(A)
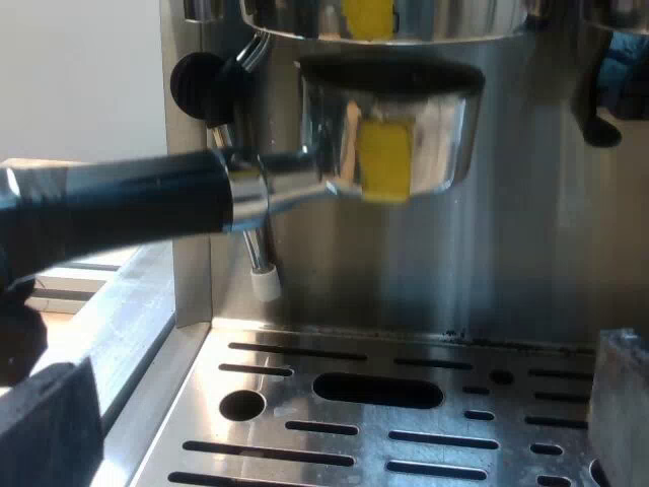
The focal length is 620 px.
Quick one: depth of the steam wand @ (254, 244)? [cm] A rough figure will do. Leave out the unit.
29
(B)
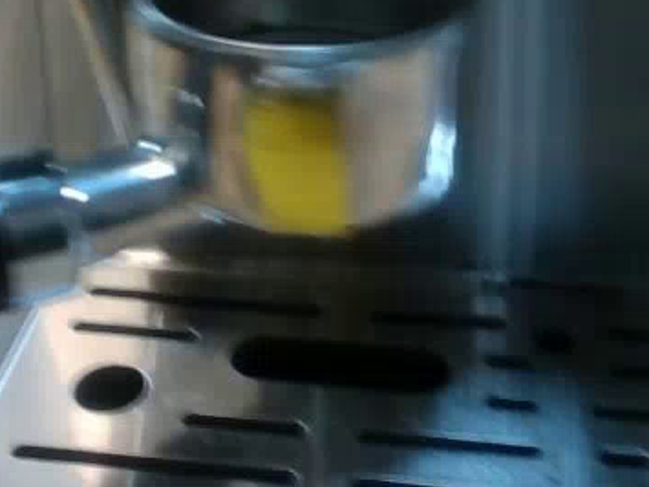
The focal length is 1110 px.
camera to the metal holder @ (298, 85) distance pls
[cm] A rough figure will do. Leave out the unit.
18
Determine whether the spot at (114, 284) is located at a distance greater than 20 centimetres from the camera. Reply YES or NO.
YES
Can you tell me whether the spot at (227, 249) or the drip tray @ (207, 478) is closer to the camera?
drip tray @ (207, 478)
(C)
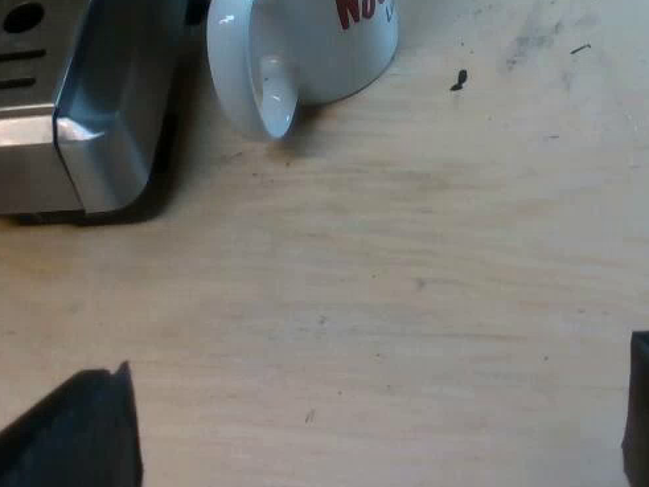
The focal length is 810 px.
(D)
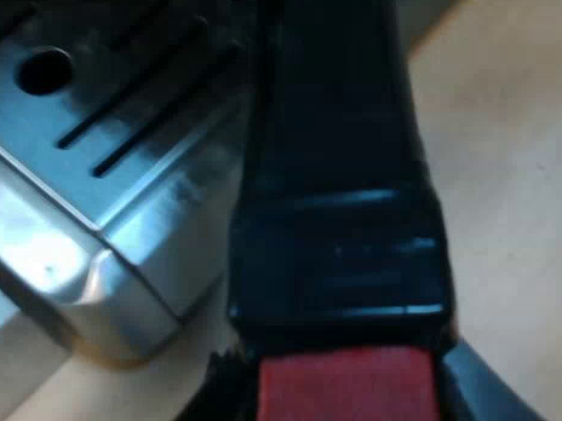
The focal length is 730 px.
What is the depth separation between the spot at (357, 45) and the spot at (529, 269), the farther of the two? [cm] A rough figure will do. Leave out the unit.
16
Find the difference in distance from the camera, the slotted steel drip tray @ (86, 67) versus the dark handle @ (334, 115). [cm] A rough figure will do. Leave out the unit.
15
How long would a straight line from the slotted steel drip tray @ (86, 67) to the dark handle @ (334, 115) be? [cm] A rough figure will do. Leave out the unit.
17
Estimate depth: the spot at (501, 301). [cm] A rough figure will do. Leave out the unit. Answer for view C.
30
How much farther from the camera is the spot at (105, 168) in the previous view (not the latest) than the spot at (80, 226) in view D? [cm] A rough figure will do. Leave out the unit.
11
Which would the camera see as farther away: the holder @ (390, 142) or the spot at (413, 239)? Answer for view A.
spot at (413, 239)
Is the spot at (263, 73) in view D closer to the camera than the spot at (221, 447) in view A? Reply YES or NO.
YES
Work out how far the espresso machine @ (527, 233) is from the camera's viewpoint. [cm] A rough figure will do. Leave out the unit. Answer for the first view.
28
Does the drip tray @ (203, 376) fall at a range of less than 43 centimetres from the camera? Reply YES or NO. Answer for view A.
YES
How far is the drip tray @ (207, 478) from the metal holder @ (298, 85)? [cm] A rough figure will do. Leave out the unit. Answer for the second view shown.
11
